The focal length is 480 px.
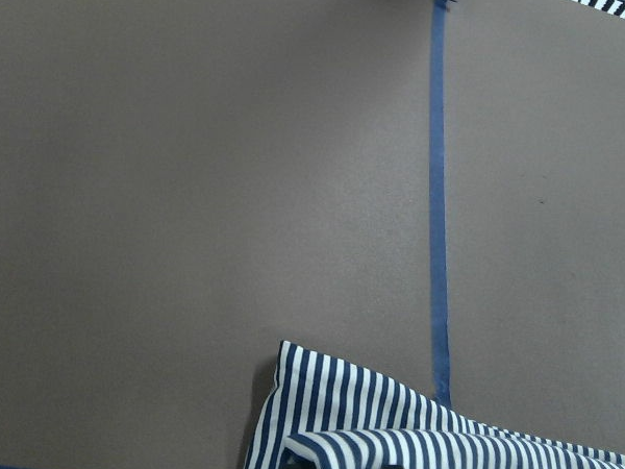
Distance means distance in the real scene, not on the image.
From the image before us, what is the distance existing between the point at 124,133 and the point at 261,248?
0.10 meters

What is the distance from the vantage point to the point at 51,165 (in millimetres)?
241

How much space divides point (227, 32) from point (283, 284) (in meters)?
0.17

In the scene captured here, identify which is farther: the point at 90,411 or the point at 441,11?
the point at 441,11

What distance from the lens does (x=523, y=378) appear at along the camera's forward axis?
0.26 metres

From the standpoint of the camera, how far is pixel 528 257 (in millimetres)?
294

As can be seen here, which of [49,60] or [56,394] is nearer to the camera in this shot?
[56,394]

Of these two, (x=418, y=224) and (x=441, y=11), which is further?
(x=441, y=11)

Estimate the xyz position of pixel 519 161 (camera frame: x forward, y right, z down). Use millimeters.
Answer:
(324, 138, -49)

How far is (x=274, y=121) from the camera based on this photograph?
11.24 inches

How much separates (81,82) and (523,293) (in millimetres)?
276

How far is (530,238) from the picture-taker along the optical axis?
0.983 feet

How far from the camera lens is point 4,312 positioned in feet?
0.69

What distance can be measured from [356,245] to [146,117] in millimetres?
135

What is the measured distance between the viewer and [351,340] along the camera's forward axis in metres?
0.24

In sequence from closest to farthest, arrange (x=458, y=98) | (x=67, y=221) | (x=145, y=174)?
(x=67, y=221) → (x=145, y=174) → (x=458, y=98)

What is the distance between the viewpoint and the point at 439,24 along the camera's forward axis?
1.174 ft

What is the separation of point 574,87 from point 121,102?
0.33 meters

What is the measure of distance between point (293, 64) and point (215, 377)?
0.20m

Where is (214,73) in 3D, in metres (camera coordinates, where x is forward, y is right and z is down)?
(0.289, -0.059, -0.096)

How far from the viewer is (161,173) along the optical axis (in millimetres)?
254

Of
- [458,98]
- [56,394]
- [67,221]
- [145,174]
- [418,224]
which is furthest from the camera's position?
[458,98]

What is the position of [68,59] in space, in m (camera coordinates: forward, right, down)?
(0.268, -0.136, -0.097)
